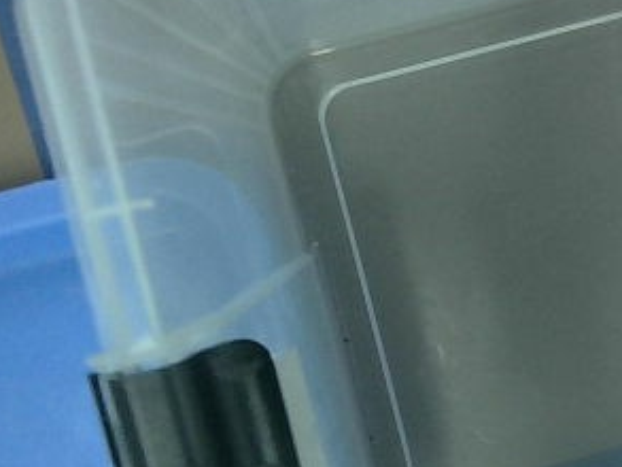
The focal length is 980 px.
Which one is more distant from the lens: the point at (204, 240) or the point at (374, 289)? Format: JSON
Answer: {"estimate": "point at (374, 289)"}
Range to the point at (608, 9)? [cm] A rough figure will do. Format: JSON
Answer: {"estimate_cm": 36}
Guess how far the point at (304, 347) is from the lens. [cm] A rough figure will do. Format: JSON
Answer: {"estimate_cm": 34}
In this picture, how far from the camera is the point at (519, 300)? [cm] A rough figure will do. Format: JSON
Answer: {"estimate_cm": 36}
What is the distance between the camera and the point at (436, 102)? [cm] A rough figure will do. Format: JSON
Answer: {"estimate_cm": 36}
